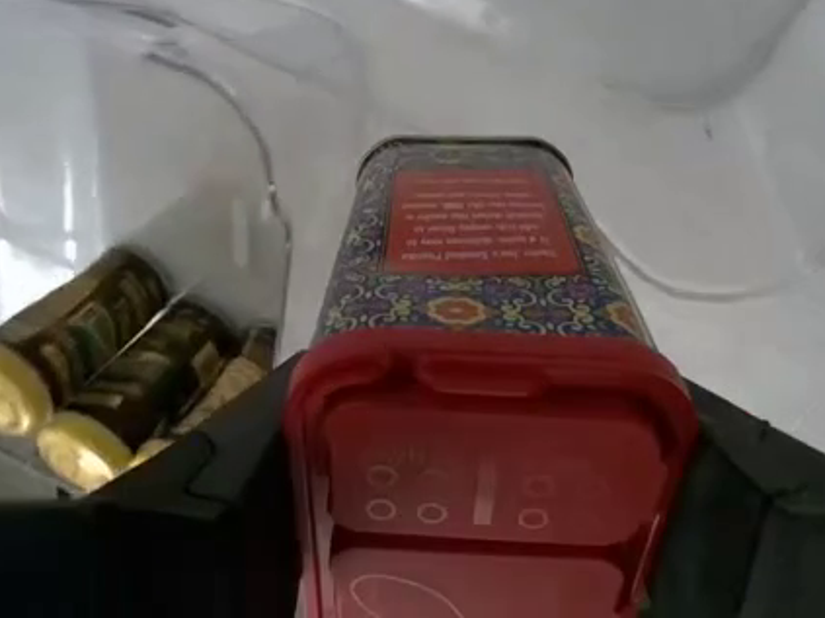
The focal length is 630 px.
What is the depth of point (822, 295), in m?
0.262
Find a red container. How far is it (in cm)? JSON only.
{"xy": [490, 420], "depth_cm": 6.9}
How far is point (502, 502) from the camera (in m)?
0.075
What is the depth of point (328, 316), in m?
0.078
